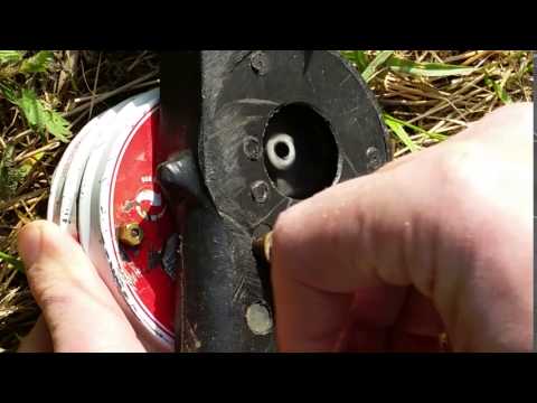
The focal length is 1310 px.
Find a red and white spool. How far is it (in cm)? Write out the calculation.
Position in the image: (116, 202)
Endpoints: (103, 114), (150, 349)
Span in pixels = √((150 - 103)² + (349 - 114)²) = 240 px
Actual span ≈ 8.0 cm
Distance from the camera = focal length × actual span / span in pixels = 1310 × 8.0 / 240 = 43.7 cm
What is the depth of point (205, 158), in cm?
42.3
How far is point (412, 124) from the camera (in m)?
0.52
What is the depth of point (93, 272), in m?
0.43
